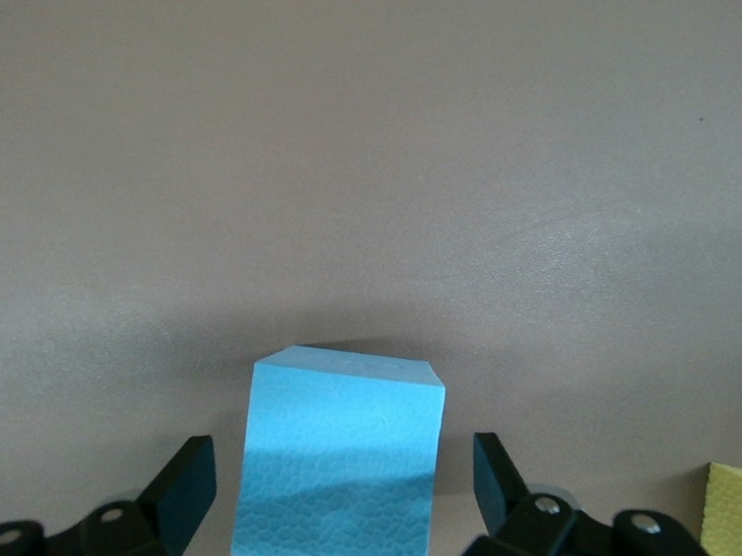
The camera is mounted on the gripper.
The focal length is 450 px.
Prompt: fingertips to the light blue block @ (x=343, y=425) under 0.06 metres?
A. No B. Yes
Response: B

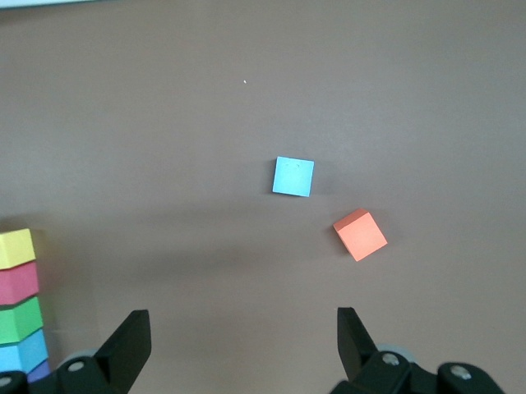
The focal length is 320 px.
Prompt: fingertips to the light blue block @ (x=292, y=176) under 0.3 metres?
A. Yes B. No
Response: B

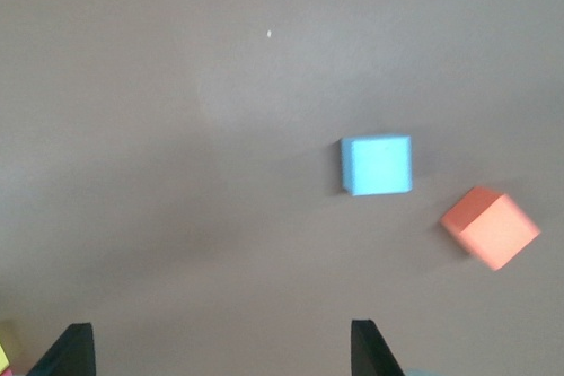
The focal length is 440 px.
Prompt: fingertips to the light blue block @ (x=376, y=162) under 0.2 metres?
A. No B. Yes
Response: A

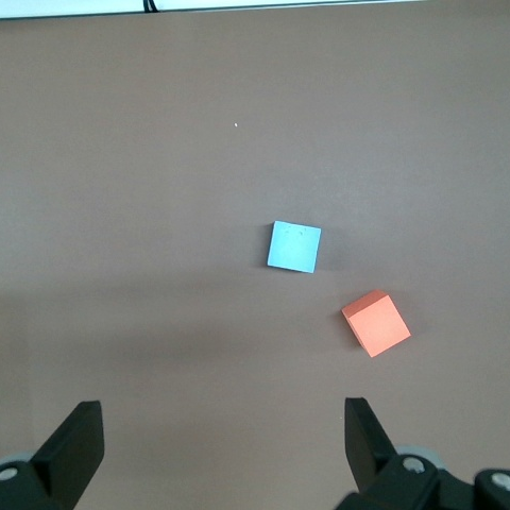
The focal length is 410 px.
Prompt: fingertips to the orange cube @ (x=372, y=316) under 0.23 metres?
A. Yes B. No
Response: B

